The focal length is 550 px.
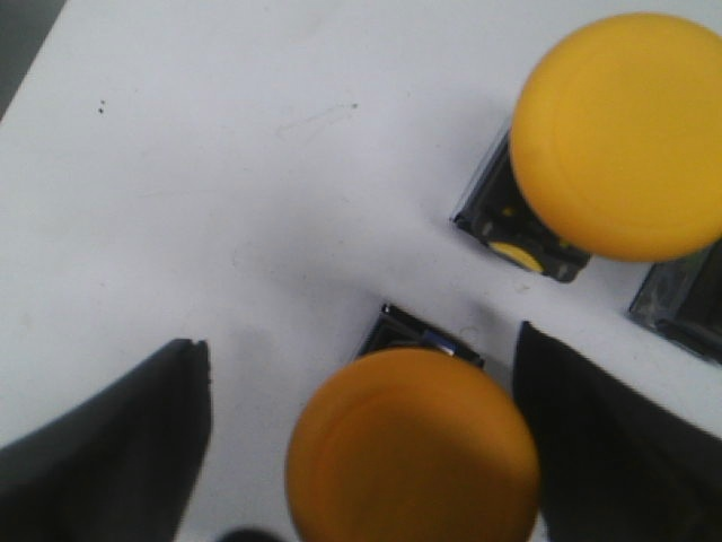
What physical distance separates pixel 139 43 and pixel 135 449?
12.6cm

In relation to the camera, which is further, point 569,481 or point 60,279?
point 60,279

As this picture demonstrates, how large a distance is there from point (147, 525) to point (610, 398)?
74 millimetres

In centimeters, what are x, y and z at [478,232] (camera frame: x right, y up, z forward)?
(2.5, 0.3, 11.9)

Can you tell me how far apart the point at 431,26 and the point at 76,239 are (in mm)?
121

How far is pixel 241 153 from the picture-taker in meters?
0.162

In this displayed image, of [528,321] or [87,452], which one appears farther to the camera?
[528,321]

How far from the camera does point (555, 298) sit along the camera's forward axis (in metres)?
0.157

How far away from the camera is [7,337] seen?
16.1cm

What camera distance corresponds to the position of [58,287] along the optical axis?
16.1 centimetres

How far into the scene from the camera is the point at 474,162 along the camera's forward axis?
16.0cm

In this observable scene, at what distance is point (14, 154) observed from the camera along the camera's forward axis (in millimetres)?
164

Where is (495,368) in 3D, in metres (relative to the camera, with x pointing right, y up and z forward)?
(0.038, -0.035, 0.157)

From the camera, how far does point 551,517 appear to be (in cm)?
9.6

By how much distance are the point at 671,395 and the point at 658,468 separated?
9.7 centimetres

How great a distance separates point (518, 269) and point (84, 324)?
0.126 metres

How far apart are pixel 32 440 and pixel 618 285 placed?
0.144 metres

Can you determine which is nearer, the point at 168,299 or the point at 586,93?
the point at 586,93

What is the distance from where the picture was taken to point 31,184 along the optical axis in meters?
0.163

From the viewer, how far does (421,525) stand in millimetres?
80

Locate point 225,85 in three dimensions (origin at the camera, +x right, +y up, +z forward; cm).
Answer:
(-4.0, 4.7, 16.4)
